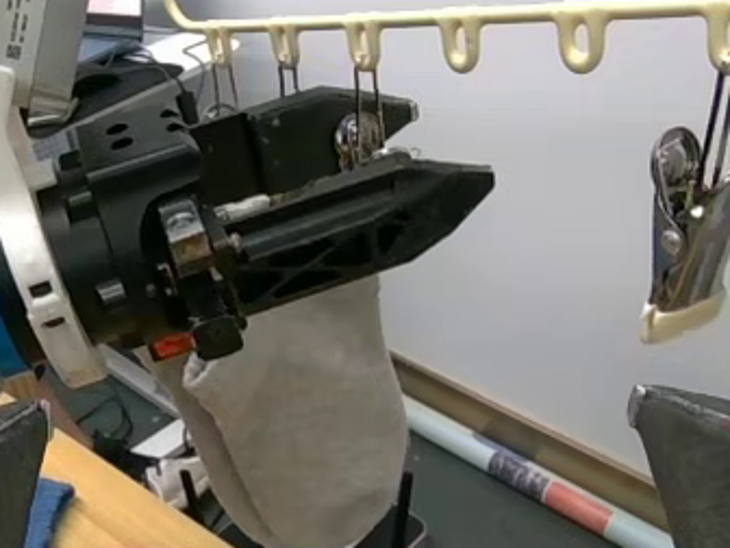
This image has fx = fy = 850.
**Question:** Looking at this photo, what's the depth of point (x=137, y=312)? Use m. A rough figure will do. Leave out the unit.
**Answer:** 0.22

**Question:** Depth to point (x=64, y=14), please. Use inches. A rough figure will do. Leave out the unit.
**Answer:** 8

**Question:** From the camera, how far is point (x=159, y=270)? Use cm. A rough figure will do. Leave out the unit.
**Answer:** 22

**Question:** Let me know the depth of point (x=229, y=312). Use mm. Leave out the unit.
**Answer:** 224

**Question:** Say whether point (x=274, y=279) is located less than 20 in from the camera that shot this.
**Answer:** yes

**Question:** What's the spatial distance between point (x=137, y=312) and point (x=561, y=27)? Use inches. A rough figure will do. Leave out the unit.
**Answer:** 5

